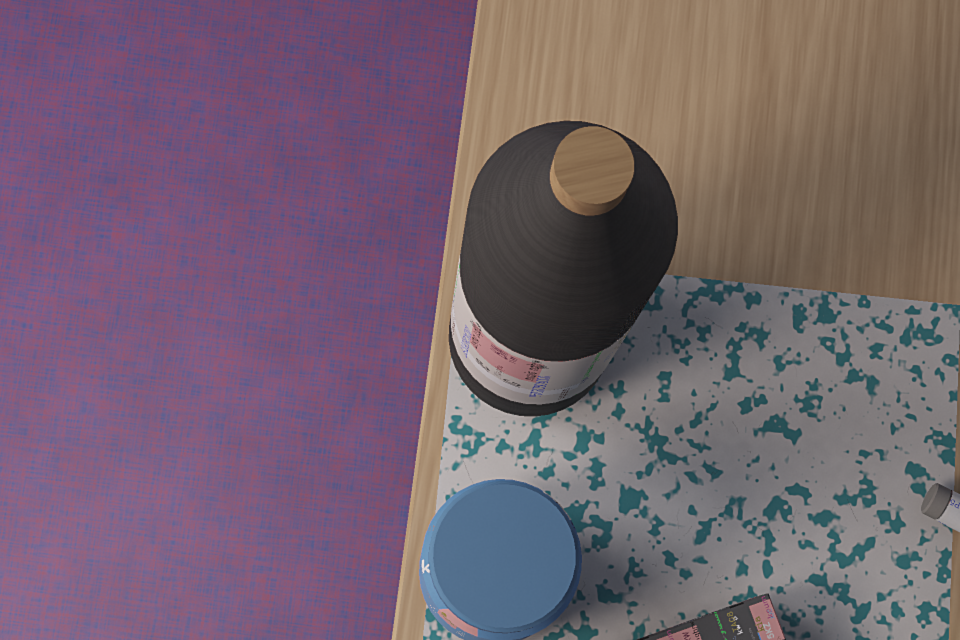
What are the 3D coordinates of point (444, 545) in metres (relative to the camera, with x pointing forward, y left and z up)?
(0.826, 0.017, -0.106)

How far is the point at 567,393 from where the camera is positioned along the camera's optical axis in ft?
2.92

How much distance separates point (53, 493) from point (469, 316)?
2.726ft

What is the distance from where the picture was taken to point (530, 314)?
71.9cm

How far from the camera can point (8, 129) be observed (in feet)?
5.28

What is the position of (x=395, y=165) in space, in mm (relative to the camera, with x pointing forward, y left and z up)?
(1619, 78, 142)

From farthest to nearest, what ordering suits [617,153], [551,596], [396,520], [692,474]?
1. [396,520]
2. [692,474]
3. [551,596]
4. [617,153]

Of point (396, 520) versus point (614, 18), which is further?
point (396, 520)

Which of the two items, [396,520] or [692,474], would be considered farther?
[396,520]

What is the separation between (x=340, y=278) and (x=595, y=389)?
0.67 meters

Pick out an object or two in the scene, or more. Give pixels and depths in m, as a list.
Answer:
- jar (499,561): 0.825 m

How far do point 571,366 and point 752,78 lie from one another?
26.7 centimetres

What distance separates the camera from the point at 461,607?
2.690ft

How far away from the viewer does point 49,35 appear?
5.344 feet

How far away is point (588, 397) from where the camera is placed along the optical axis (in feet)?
3.12

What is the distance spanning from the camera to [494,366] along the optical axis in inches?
33.35

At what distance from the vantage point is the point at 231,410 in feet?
5.13

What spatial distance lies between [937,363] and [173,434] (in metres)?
0.79
